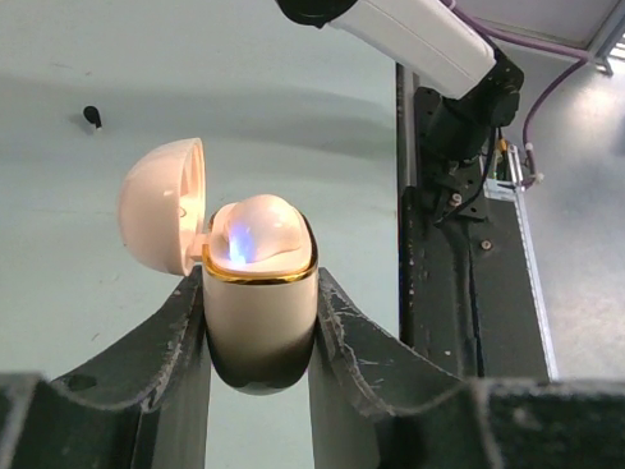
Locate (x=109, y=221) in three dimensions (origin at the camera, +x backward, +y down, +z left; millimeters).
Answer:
(-481, -11, 183)

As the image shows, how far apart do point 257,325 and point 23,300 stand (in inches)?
15.32

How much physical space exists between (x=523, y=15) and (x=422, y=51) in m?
0.48

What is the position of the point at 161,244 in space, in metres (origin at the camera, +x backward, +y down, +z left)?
(-0.095, 0.002, 0.027)

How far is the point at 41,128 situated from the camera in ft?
1.73

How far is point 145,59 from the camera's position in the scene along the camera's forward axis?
622 millimetres

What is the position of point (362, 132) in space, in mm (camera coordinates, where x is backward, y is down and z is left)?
(-626, -116, -55)

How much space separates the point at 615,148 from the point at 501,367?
38.0 centimetres

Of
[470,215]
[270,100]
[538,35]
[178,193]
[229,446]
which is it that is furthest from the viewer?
[538,35]

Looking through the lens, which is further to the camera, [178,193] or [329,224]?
[329,224]

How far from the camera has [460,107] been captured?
54.1 cm

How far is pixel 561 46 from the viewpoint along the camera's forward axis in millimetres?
810

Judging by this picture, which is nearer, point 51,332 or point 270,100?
point 51,332

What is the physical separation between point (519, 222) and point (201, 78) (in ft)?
1.25

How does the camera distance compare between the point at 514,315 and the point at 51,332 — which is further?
the point at 514,315

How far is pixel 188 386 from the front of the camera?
0.306 feet

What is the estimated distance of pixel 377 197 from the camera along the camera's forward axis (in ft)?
1.87

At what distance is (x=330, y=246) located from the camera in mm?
519

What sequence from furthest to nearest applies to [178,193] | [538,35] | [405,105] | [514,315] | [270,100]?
1. [538,35]
2. [405,105]
3. [270,100]
4. [514,315]
5. [178,193]

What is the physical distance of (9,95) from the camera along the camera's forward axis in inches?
21.42

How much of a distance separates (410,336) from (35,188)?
1.182ft

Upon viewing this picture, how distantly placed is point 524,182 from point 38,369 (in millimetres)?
513

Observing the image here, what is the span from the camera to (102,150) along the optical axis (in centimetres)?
52.8
